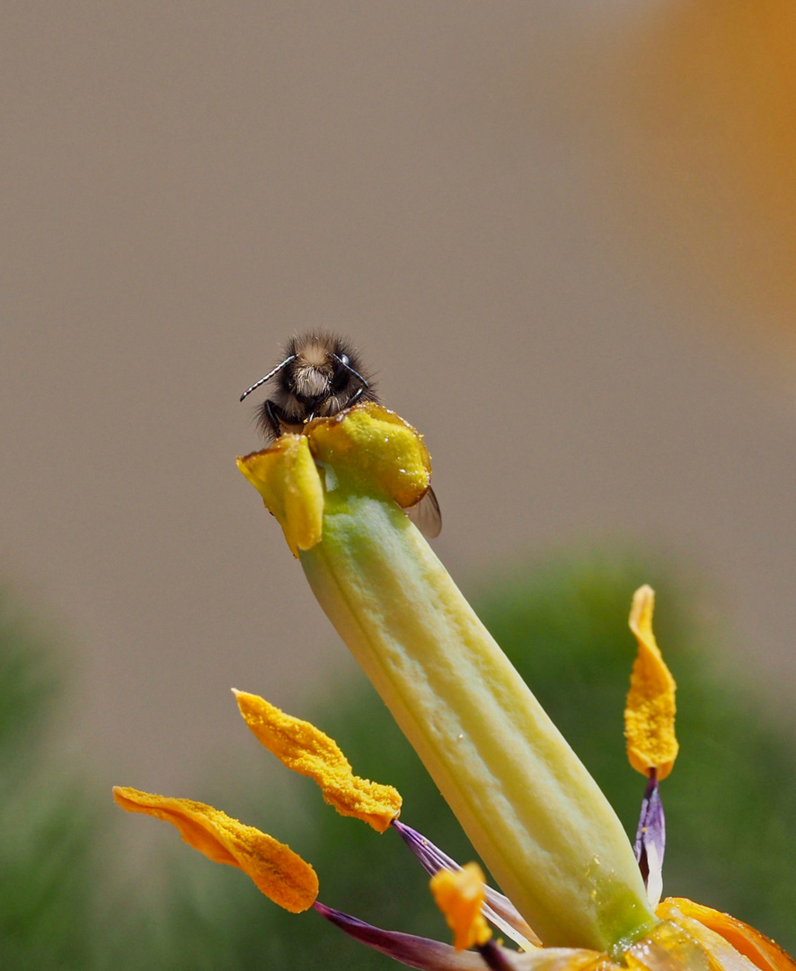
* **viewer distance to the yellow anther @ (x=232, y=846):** 7 centimetres
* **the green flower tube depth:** 7 centimetres
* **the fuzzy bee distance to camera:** 8 centimetres
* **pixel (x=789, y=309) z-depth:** 8 centimetres
